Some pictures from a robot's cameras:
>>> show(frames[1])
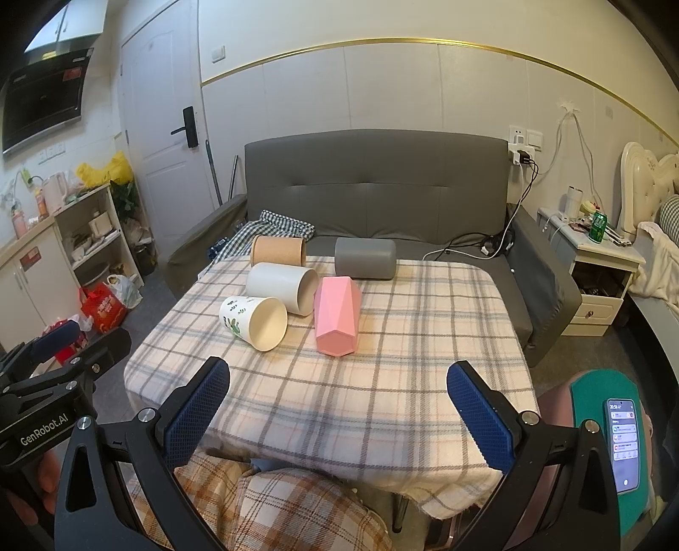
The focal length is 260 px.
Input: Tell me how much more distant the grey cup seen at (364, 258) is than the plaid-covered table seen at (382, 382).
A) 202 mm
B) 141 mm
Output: B)
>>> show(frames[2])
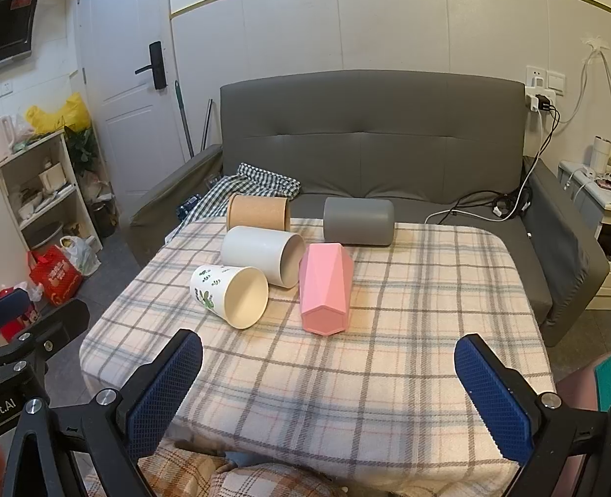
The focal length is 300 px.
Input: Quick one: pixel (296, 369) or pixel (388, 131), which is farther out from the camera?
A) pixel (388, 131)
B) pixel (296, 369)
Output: A)
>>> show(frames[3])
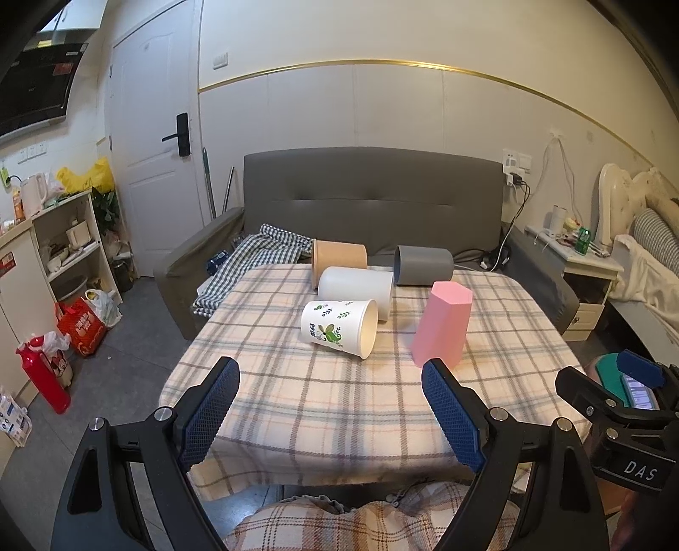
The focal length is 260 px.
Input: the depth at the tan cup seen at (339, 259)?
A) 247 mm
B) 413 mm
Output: B)
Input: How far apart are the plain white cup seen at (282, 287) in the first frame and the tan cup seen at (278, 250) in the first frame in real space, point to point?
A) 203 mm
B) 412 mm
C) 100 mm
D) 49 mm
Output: C)
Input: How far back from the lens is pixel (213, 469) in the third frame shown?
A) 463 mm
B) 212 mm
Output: B)
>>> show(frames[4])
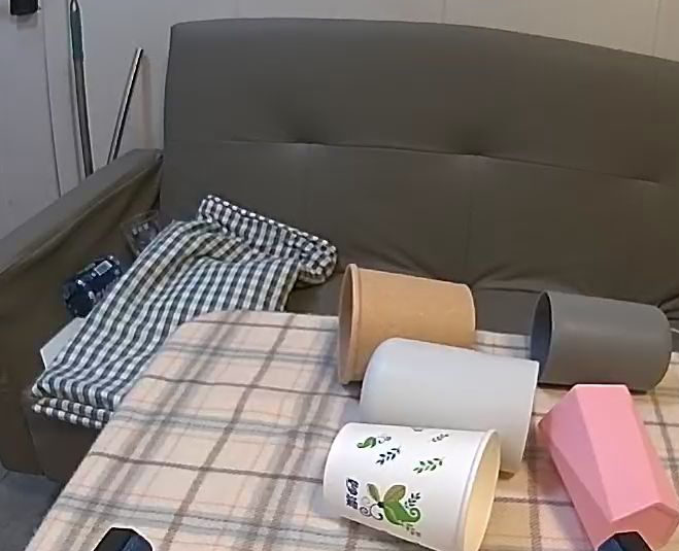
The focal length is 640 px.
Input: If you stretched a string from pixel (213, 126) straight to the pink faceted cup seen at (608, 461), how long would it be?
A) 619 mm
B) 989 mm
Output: B)
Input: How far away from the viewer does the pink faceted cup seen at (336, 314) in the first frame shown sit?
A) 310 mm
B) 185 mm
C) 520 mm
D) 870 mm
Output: A)
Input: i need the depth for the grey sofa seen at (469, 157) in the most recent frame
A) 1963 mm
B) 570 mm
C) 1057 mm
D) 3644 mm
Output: C)
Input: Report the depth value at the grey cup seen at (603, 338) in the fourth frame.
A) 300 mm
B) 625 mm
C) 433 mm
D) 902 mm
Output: C)
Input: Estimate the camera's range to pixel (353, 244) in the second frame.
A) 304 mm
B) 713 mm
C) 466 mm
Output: C)
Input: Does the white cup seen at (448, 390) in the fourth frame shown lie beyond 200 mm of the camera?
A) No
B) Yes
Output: B)
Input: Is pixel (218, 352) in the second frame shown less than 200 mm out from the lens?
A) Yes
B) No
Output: B)
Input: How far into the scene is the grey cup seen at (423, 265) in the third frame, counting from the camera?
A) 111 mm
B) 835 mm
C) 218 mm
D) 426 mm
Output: D)
